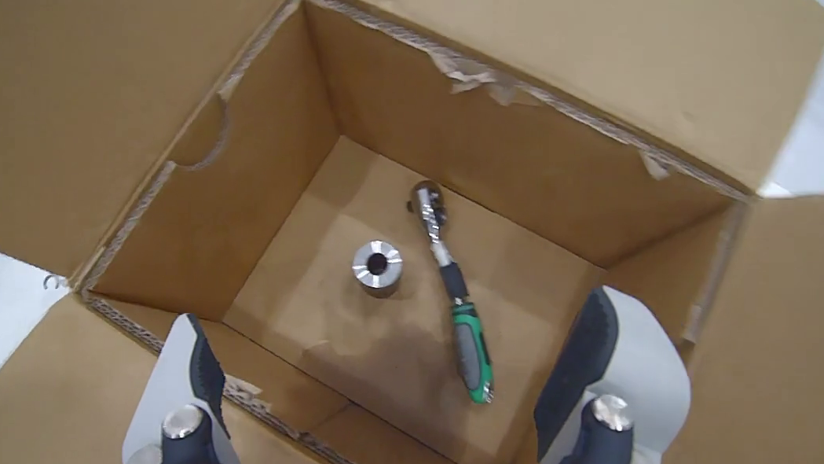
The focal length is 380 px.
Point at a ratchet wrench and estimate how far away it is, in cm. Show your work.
Location: (455, 292)
Edges: (422, 181), (486, 404)
Apparent size = √((486 − 422)² + (404 − 181)²) = 232 px
Physical size ≈ 19.8 cm
Distance = focal length × physical size / apparent size = 380 × 19.8 / 232 = 32.4 cm
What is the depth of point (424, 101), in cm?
26.2
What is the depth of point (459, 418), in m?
0.33
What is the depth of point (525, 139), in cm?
24.8
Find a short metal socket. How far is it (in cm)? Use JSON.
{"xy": [378, 268], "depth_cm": 31.9}
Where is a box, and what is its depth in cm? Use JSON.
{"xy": [244, 198], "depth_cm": 29.1}
